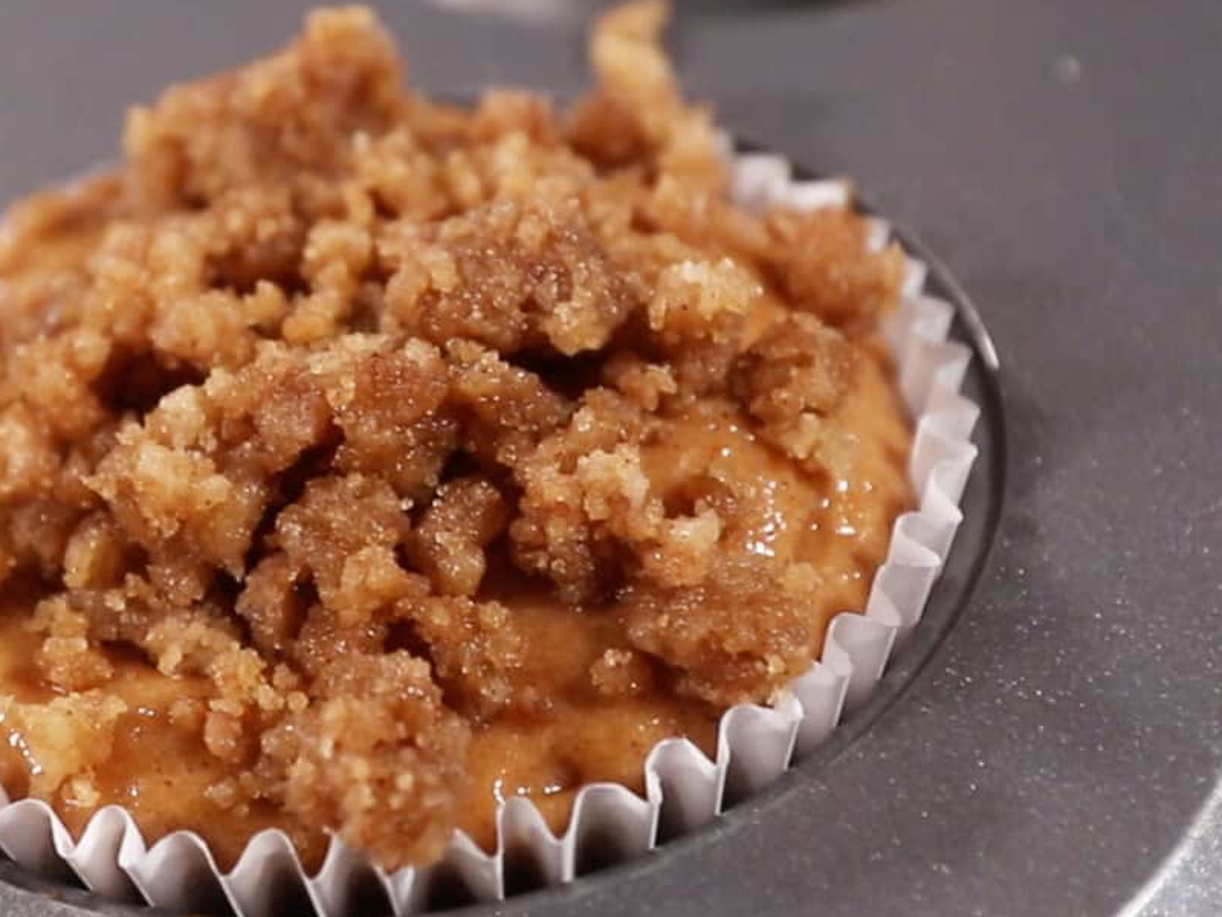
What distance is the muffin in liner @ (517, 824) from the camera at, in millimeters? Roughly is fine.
Estimated at 145mm.
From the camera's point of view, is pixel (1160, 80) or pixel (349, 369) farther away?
That would be pixel (1160, 80).
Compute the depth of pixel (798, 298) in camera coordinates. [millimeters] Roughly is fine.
Approximately 162mm.
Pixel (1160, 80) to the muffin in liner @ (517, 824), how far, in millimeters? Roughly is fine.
They're about 77mm apart.
